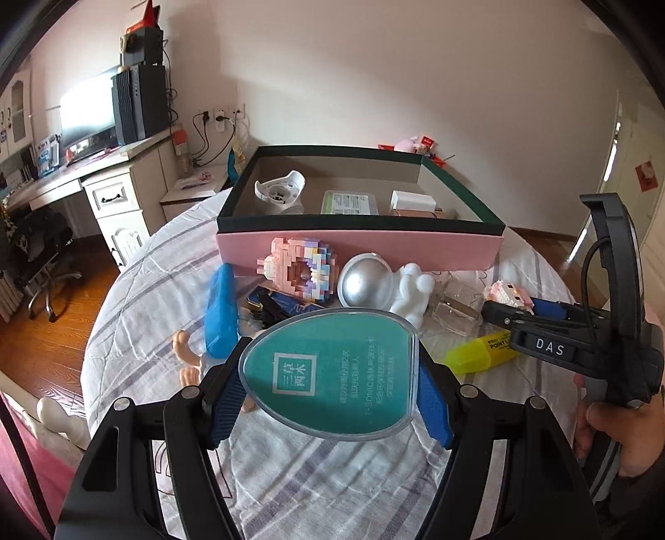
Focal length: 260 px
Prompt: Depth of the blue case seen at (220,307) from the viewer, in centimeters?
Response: 15 cm

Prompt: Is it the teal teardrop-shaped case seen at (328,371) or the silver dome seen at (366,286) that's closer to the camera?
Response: the teal teardrop-shaped case

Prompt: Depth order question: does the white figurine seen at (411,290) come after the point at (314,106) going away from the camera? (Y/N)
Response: N

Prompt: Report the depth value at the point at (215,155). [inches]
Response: 47 in

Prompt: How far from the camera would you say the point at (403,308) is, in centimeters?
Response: 17 cm

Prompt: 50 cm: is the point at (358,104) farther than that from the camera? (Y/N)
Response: Y

